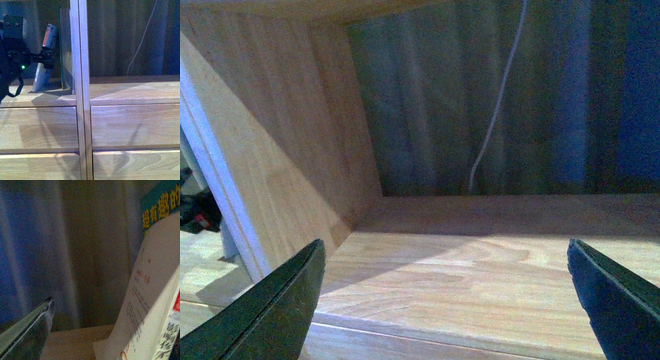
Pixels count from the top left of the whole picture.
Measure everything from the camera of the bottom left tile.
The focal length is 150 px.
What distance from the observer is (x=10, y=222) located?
389 millimetres

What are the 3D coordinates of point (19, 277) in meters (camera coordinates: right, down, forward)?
(-0.187, 0.019, 0.416)

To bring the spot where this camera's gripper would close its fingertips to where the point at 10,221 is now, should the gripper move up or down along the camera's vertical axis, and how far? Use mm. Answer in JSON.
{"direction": "up", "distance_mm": 145}

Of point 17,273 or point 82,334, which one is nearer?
point 82,334

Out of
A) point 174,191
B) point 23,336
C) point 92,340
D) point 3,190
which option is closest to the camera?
point 23,336

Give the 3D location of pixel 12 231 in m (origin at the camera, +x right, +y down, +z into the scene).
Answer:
(-0.195, -0.099, 0.394)

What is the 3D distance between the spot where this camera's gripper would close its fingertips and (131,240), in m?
0.332

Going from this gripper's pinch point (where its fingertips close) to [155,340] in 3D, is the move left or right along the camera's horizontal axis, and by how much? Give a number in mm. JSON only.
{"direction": "right", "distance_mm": 25}

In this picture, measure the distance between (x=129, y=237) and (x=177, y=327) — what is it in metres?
0.343

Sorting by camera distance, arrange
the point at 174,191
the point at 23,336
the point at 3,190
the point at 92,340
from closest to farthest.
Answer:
the point at 23,336 → the point at 174,191 → the point at 92,340 → the point at 3,190

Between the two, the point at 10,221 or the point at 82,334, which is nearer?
the point at 82,334

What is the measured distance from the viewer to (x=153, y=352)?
0.293 feet

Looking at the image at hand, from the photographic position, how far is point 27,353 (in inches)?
2.91

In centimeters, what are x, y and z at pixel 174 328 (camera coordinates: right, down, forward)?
(5.0, 3.5, 8.4)

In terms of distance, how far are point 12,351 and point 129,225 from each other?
389 mm

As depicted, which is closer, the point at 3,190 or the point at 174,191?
the point at 174,191

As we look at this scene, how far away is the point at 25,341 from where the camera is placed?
71 millimetres

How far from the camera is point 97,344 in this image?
27.0 centimetres

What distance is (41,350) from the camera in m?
0.086

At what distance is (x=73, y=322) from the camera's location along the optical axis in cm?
42.3

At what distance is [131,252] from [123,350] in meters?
0.300

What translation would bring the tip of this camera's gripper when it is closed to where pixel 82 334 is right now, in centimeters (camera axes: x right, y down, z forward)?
(-3.3, 11.7, 22.4)

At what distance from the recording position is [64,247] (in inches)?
16.01

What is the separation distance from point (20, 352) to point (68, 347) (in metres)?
0.245

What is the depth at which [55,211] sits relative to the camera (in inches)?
15.32

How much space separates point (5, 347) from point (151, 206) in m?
0.237
